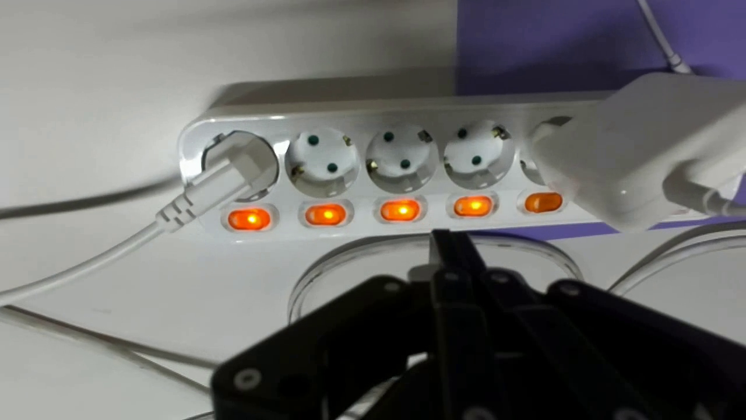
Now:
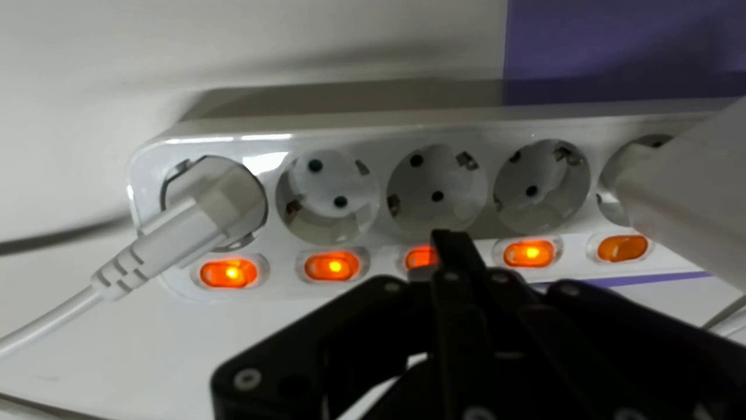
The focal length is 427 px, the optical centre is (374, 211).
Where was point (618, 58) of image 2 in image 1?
[543, 60]
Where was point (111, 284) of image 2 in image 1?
[170, 220]
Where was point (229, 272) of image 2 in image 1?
[250, 218]
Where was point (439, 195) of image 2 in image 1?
[407, 162]
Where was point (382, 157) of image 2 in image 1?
[363, 134]
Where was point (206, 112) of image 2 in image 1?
[231, 101]
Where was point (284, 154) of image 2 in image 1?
[290, 131]
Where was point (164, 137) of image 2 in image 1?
[206, 117]
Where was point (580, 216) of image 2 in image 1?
[509, 177]
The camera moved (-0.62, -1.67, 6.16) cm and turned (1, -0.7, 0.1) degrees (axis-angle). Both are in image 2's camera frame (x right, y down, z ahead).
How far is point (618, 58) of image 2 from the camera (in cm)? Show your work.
Match in image 1: (543, 60)
Lens distortion: small
Corrected for the turn = (543, 60) rotated by (-1, 0.7, -0.1) degrees = (548, 67)
Shift in x = 548 − 618 = -70 px
Pixels from centre = 548 − 374 = 174 px
Depth = (focal length × move right − pixels from centre × move ahead) ÷ shift = (427 × (-0.62) − 174 × 6.16) ÷ (-70) = (-264.74 − 1071.84) ÷ (-70) = -1336.58 ÷ (-70) = 19.1 cm
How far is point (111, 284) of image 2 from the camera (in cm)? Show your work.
Match in image 1: (170, 220)
Lens distortion: small
Corrected for the turn = (170, 220) rotated by (-1, 0.7, -0.1) degrees = (176, 228)
Shift in x = 176 − 111 = 65 px
Pixels from centre = 176 − 374 = -198 px
Depth = (focal length × move right − pixels from centre × move ahead) ÷ shift = (427 × (-0.62) − (-198) × 6.16) ÷ 65 = (-264.74 − (-1219.68)) ÷ 65 = 954.94 ÷ 65 = 14.7 cm
